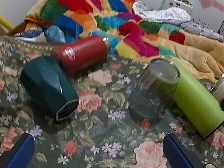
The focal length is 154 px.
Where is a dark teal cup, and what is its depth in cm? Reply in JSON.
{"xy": [49, 86], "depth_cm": 20.2}
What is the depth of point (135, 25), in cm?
64.1
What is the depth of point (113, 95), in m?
0.28
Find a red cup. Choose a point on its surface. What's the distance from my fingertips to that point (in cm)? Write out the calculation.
Where the fingertips would meet: at (98, 131), depth ≈ 13.1 cm
Red cup: at (81, 54), depth ≈ 27.8 cm
Ahead = object depth - fingertip depth = 27.8 - 13.1 = 14.7 cm
Right of the fingertips ≈ -3.2 cm
Down from the fingertips ≈ -10.3 cm
Straight-line distance = √(ahead² + right² + down²) = √(14.7² + (-3.2)² + (-10.3)²) = 18.2 cm
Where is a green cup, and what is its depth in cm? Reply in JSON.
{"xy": [196, 100], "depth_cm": 22.8}
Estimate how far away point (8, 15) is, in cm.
118.4
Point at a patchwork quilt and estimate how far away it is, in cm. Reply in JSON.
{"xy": [111, 13], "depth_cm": 81.0}
